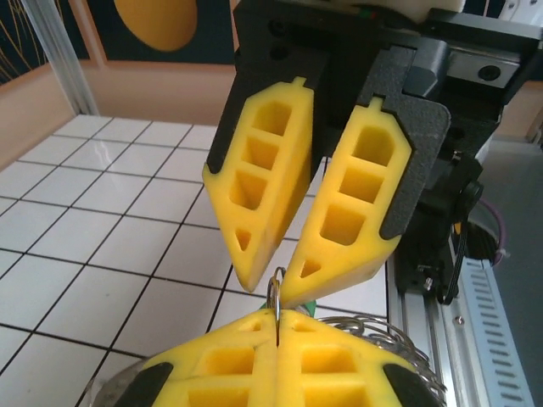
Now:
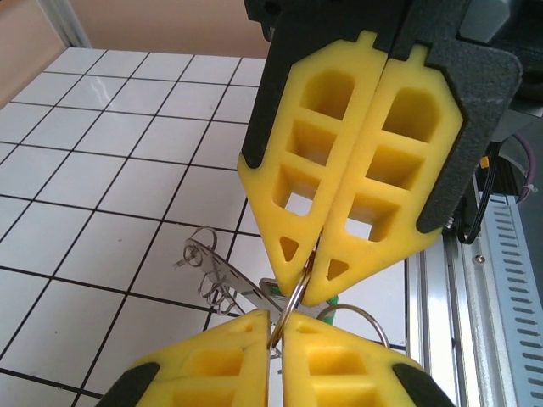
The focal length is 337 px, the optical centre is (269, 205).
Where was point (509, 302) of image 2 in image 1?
[491, 365]
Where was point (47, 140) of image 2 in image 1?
[47, 196]
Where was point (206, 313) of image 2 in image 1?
hidden
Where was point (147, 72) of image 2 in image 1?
[148, 138]
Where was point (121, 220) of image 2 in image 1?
[111, 274]
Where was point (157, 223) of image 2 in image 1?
[146, 279]
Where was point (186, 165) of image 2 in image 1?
[178, 224]
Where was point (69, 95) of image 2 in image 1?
[74, 156]
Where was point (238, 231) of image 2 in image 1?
[225, 288]
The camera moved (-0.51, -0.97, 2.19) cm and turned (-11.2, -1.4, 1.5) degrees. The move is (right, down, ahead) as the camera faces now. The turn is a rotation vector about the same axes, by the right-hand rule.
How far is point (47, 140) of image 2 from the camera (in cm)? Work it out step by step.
Same point in image 1: (47, 196)
Lens distortion: small
Corrected for the turn = (47, 196) rotated by (11.2, 1.4, -1.5) degrees = (53, 135)
Parallax in x = 53 - 47 = 6 px, too small to triangulate
Depth by eye ~ 54.3 cm
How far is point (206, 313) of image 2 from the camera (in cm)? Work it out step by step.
Same point in image 1: hidden, so can't triangulate
Depth by eye ~ 35.6 cm
